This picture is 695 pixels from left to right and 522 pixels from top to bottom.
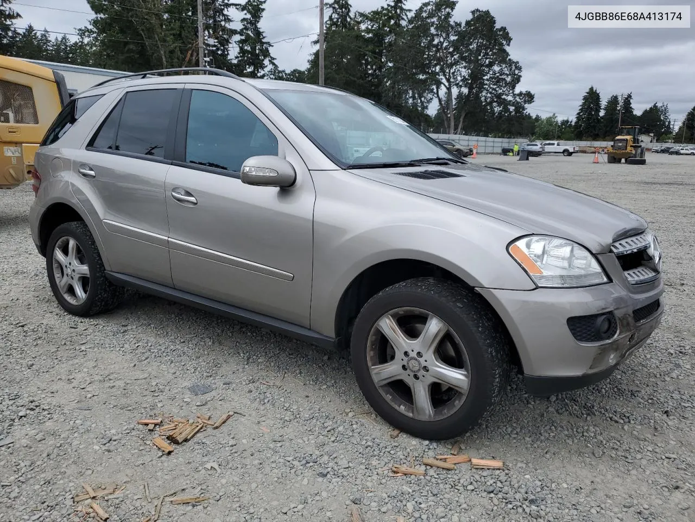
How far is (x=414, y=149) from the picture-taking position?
357 cm

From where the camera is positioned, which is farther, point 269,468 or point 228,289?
point 228,289

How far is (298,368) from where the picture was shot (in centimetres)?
345

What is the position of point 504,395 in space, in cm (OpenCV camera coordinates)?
(90, 77, 316)

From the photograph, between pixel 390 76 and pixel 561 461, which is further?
pixel 390 76

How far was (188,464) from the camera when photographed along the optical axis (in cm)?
247

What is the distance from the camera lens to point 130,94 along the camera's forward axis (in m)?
3.95

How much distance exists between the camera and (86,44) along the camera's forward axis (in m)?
71.6

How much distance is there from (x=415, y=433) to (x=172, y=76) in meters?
2.96

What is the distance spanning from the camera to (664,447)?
104 inches

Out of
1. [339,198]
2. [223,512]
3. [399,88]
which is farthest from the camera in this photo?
[399,88]

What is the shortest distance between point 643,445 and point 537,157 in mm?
50249

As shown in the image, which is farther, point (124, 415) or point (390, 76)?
point (390, 76)

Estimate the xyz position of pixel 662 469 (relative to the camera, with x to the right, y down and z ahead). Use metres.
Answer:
(1.41, 0.93, 2.47)

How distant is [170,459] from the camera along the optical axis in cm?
250

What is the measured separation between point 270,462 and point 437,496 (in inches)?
29.7

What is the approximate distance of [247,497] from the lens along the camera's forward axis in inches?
88.9

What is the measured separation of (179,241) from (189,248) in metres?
0.10

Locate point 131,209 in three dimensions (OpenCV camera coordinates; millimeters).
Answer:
(-1432, -340, 3652)

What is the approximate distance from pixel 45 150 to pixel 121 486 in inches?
121

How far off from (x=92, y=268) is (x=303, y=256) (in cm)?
200

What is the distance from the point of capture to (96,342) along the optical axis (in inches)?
149

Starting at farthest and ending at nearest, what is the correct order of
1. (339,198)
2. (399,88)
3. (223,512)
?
1. (399,88)
2. (339,198)
3. (223,512)
